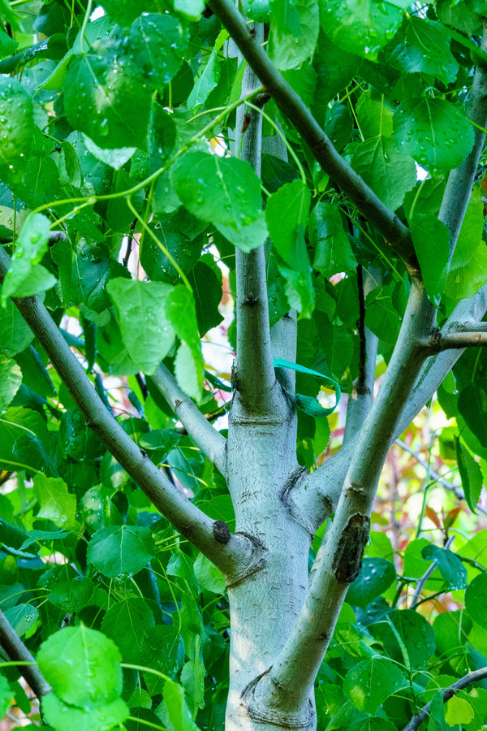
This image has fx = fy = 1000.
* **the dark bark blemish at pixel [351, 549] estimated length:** 4.6 cm
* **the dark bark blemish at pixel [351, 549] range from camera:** 63.9 cm
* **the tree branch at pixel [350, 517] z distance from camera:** 63.8 cm
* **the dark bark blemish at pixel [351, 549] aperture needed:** 1.7 cm
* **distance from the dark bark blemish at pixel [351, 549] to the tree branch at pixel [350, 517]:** 2.0 cm
